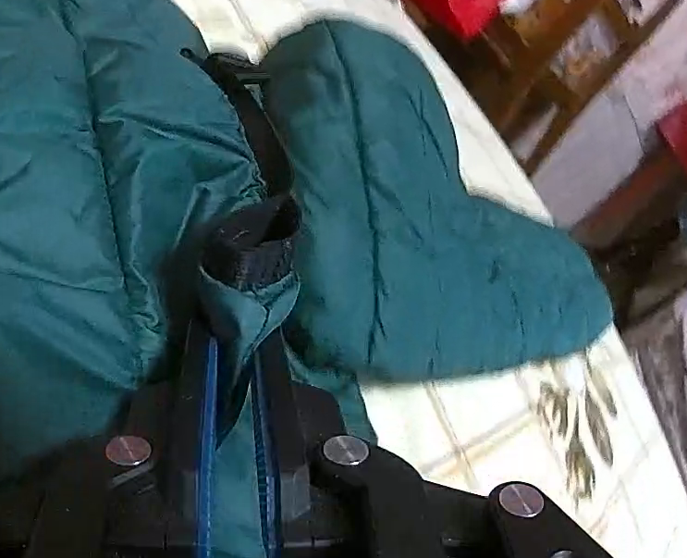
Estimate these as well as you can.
Input: Say the depth of the surface at [543, 473].
Output: 34.4 cm
Input: Say the depth of the surface at [277, 554].
Output: 6.8 cm
Input: Say the depth of the surface at [524, 68].
Output: 112.2 cm
Input: Say the depth of the surface at [480, 520].
Output: 7.5 cm
Input: Say the depth of the surface at [386, 226].
Output: 24.0 cm
Input: Say the depth of the surface at [678, 204].
Output: 158.3 cm
